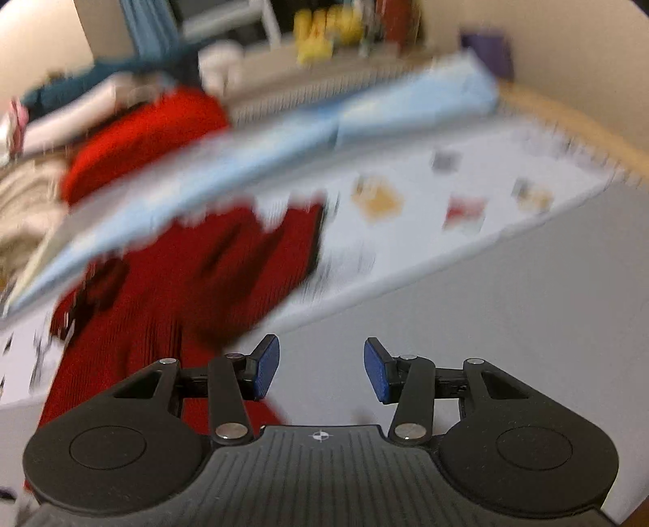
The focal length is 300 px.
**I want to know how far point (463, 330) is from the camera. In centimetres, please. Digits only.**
28.0

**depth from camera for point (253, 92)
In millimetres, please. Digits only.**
1097

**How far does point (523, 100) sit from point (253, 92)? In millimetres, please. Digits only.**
1013

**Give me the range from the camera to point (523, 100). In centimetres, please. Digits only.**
58.5

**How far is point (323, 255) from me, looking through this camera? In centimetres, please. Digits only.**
41.5

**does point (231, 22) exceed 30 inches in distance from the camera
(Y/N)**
Y

